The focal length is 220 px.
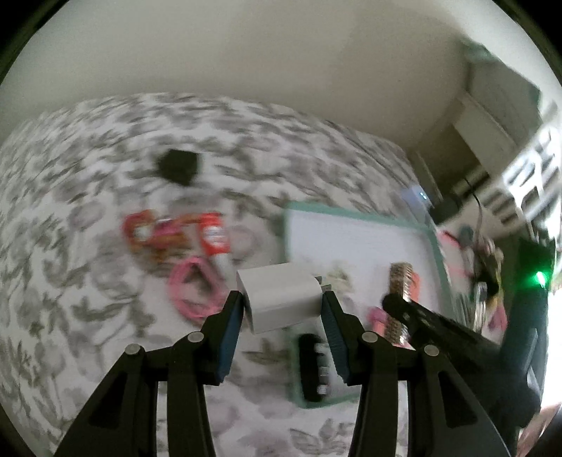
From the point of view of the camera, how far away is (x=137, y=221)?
0.639ft

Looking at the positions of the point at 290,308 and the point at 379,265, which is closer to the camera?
the point at 290,308

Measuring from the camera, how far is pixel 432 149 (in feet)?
1.62

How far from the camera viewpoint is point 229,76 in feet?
1.21

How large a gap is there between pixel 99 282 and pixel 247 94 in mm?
469

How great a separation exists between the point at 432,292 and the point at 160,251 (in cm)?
42.2

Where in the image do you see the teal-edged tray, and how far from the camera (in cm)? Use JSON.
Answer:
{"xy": [354, 235], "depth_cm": 30.3}

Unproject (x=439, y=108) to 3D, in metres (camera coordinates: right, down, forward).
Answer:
(0.456, -0.380, 0.401)

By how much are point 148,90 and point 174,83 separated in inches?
2.80

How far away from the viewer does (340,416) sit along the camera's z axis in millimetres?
187

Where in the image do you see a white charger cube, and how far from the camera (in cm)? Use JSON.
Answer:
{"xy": [277, 288], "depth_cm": 11.1}

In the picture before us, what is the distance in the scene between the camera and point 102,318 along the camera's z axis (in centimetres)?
16.4

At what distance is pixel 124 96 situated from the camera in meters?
0.32

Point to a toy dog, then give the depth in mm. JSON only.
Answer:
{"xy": [145, 233], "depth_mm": 194}

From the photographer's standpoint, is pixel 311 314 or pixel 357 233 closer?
pixel 311 314

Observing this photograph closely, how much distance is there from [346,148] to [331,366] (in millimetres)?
399

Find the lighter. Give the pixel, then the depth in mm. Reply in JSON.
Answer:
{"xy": [400, 277], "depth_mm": 183}

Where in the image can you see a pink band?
[193,291]

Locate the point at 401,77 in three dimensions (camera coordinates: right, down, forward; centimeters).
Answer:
(29.9, -40.4, 35.1)

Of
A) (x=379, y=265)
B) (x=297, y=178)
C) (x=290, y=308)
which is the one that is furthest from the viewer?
(x=297, y=178)

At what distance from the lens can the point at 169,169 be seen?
0.794 feet

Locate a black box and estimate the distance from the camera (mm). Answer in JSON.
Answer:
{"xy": [179, 165], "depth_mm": 243}

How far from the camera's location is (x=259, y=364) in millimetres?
198
